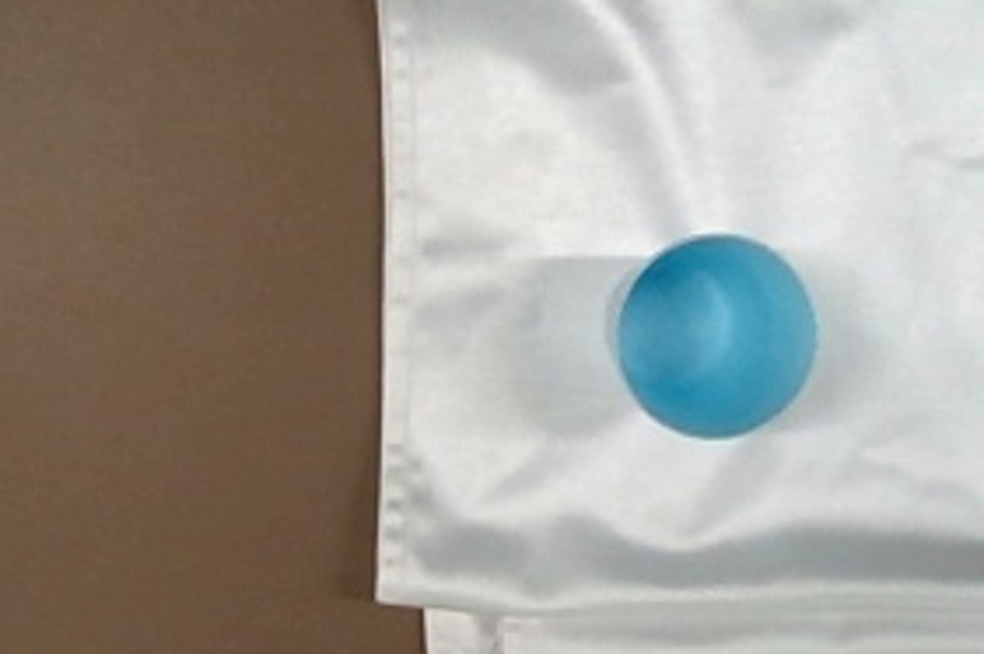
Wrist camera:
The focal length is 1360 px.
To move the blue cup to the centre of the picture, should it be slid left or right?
left
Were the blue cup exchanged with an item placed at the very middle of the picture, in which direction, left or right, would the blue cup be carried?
left
